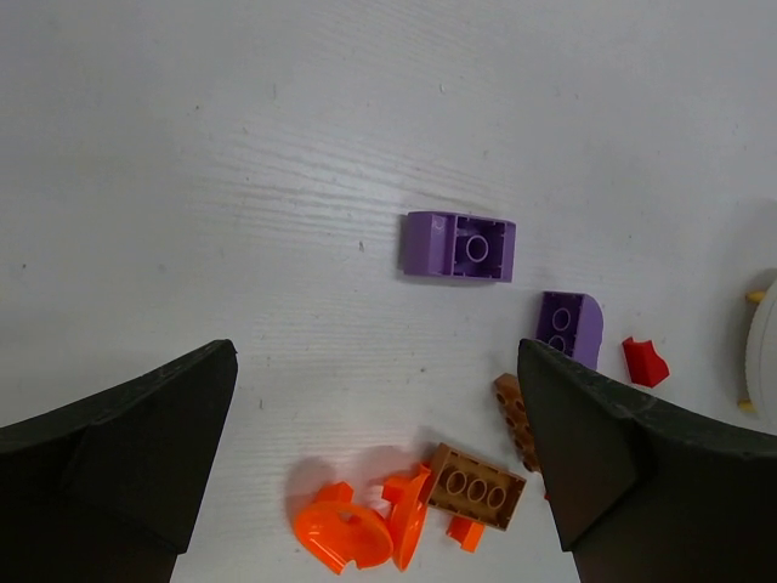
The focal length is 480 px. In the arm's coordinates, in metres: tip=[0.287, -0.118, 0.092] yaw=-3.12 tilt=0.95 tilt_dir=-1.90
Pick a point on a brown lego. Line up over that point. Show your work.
Brown lego: pixel (468, 488)
Where the gripper would land: (304, 331)
Offset right in the image ≈ 0.085 m
Offset up in the image ≈ -0.089 m
Image right, in the arm's axes = (cos(yaw), sin(yaw)) = (cos(-3.12), sin(-3.12)) = (-1.000, -0.022)
Image up, in the arm's axes = (-sin(yaw), cos(yaw)) = (0.022, -1.000)
Move = offset right × image right + offset up × image up = 0.085 × (-1.000, -0.022) + (-0.089) × (0.022, -1.000) = (-0.087, 0.087) m
Target = tip + move = (0.287, -0.118) + (-0.087, 0.087) = (0.200, -0.031) m
Distance to move = √((-0.087)² + 0.087²) = 0.123 m
Lined up before moving (within 0.02 m)? 0.123 ≥ 0.02, so no
